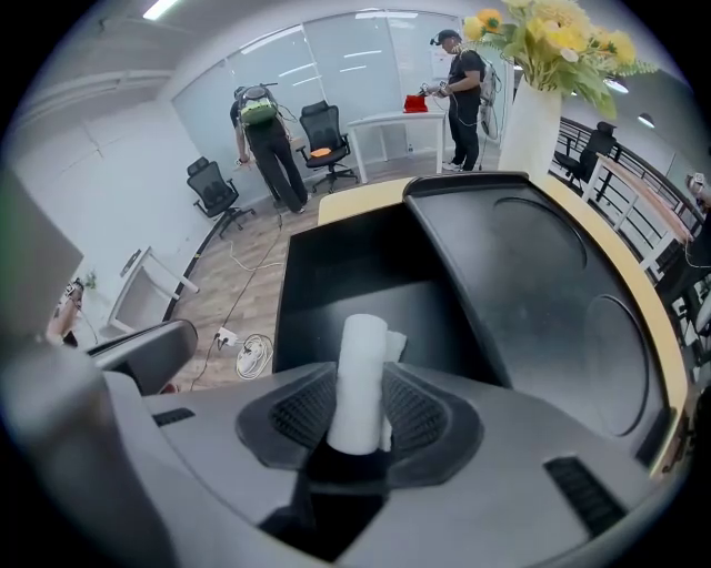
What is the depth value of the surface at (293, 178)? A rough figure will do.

159 centimetres

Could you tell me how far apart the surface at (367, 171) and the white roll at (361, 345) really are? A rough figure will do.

260 centimetres

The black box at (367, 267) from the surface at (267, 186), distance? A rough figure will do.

312 centimetres

